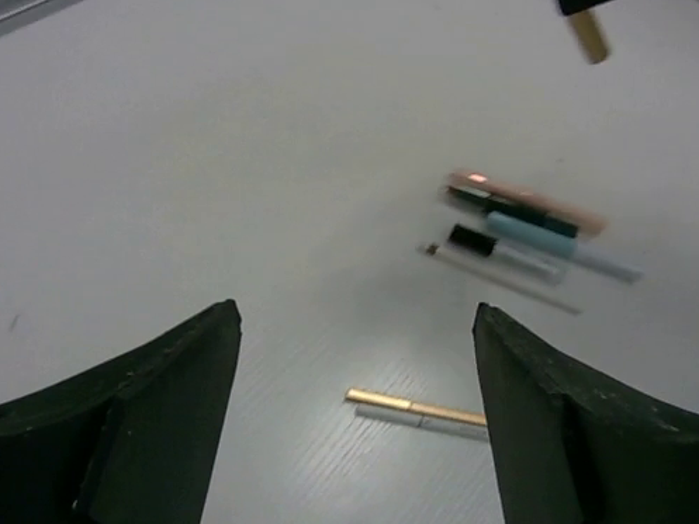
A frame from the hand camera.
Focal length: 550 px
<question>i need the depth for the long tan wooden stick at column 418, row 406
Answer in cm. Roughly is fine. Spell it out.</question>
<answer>Thirty-five centimetres</answer>
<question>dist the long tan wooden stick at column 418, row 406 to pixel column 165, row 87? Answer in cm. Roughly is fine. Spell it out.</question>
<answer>Thirty-three centimetres</answer>
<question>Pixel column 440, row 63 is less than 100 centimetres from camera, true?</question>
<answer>Yes</answer>
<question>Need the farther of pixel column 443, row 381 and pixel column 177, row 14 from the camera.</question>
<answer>Pixel column 177, row 14</answer>
